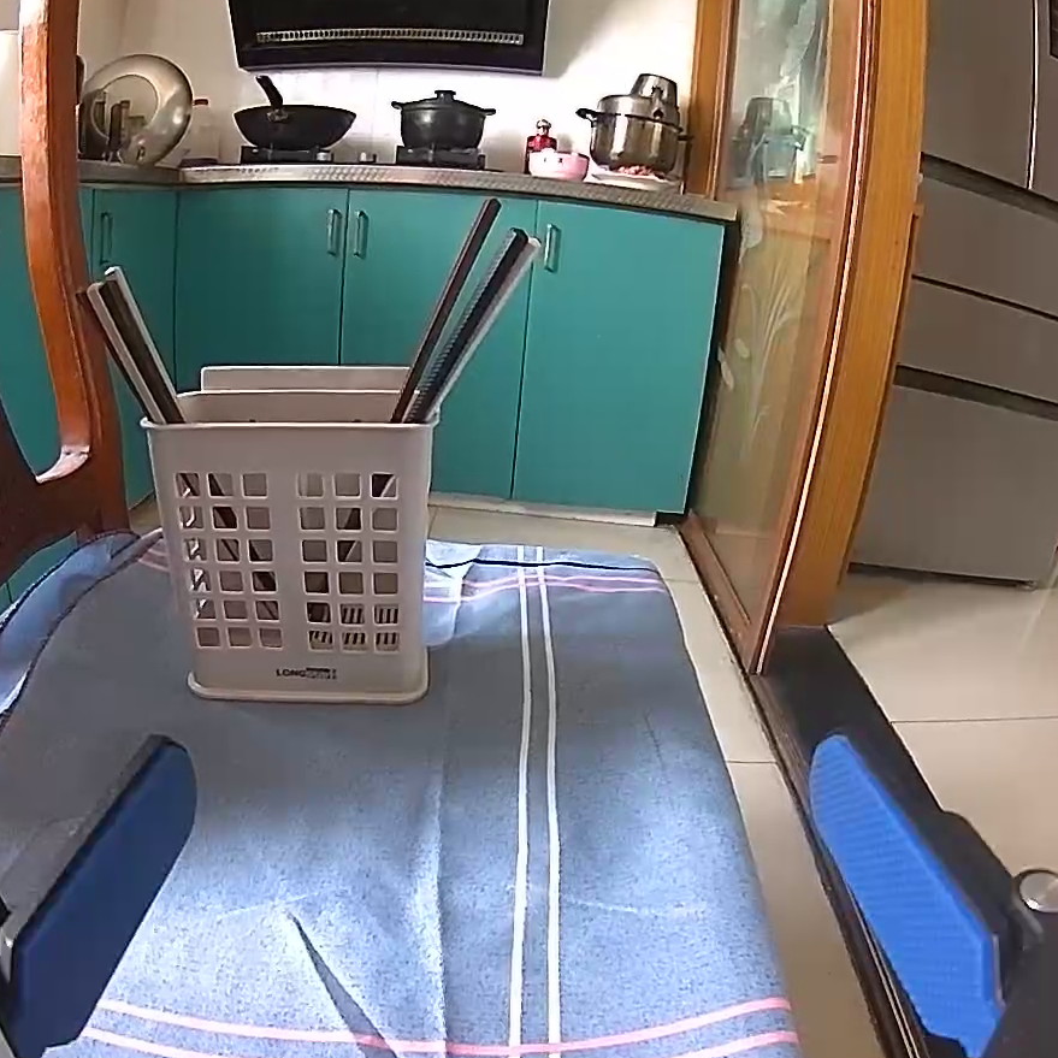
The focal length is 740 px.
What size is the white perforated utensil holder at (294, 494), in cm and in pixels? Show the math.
True size ≈ 16.9 cm
Opposite edges: (289, 389), (289, 699)
Size in the image = 699 − 389 = 310 px
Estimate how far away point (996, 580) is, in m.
1.69
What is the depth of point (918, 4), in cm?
88.7
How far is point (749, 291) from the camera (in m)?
1.43
